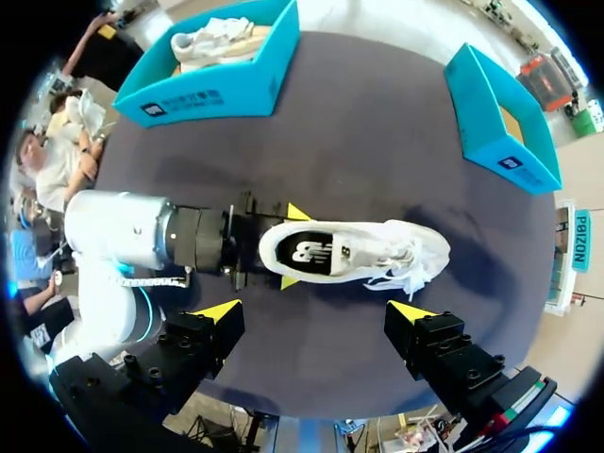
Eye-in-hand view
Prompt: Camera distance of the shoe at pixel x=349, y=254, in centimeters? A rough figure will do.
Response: 23 cm

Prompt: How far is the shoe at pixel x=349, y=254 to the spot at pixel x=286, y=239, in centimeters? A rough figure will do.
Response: 9 cm

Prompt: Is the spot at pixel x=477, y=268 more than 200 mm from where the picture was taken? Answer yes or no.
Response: yes

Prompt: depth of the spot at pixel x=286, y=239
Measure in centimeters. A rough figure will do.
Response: 27 cm

